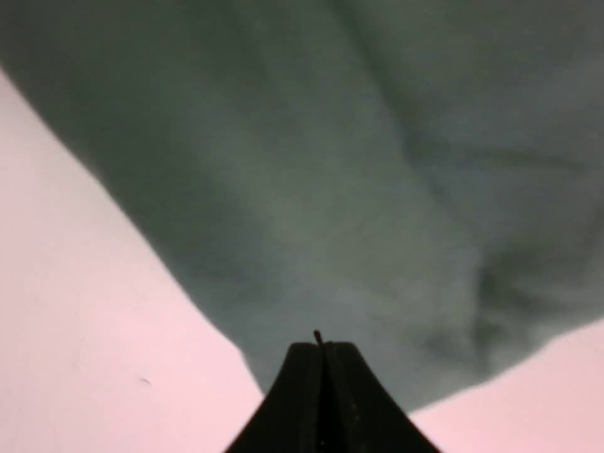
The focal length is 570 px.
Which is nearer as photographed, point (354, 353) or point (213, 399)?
point (354, 353)

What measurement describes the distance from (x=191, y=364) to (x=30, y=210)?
3.51 inches

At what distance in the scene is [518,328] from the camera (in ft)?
0.562

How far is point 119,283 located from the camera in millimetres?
222

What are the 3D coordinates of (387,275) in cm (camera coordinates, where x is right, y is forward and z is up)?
(2.7, 18.1, -1.6)

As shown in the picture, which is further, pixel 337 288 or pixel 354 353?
pixel 337 288

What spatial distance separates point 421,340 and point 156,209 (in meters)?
0.101

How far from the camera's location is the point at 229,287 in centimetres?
20.0

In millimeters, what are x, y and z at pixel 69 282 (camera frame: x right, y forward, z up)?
(-93, 229, -23)

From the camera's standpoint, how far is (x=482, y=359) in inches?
6.95

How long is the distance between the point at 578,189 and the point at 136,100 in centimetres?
14.0

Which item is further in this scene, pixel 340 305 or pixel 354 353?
pixel 340 305

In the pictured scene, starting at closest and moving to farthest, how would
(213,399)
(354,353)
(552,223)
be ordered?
(354,353)
(552,223)
(213,399)

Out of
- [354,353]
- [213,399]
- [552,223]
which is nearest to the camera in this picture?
[354,353]

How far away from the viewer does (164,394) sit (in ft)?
0.736

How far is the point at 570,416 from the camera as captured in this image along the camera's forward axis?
17.2 cm

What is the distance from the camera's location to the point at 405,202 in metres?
0.172

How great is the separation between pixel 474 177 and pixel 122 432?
6.81 inches

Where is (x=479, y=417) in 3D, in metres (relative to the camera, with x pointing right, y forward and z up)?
(0.056, 0.181, -0.061)

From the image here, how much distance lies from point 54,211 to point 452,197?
0.501 feet

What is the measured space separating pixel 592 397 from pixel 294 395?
0.390ft

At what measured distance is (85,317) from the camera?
0.755ft

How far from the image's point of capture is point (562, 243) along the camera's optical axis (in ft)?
0.532
